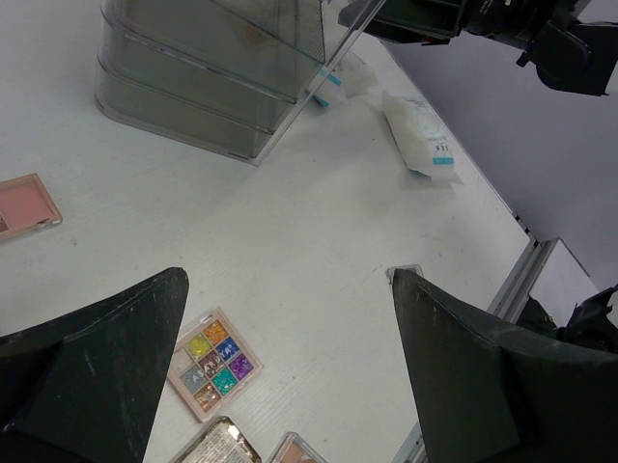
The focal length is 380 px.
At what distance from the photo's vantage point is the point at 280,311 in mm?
389

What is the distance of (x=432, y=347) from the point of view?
0.105 m

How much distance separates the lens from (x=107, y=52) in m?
0.309

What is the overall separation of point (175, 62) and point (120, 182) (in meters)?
0.129

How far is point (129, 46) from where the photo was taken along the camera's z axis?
11.44 inches

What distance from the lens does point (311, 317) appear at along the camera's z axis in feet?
1.322

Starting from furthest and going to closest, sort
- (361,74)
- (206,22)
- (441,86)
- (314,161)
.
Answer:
(441,86) → (361,74) → (314,161) → (206,22)

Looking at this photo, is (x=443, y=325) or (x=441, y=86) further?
(x=441, y=86)

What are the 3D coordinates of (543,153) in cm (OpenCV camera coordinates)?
(42.7, -14.4, 66.4)

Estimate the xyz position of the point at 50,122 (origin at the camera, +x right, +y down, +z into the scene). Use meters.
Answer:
(-0.233, -0.104, 0.348)

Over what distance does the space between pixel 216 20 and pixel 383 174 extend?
13.39 inches

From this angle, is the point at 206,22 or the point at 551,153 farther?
the point at 551,153

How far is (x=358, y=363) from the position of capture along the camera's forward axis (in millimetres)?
409

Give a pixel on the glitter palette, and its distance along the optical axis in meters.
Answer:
[213, 361], 0.335 meters

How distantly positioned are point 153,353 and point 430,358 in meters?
0.084

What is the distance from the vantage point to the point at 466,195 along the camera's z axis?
0.635 meters

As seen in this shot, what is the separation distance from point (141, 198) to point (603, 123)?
684mm

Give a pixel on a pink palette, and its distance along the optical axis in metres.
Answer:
[23,206], 0.307 metres

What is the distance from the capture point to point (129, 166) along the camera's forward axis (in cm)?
37.0

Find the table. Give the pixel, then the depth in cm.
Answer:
[320,240], 44.9 cm
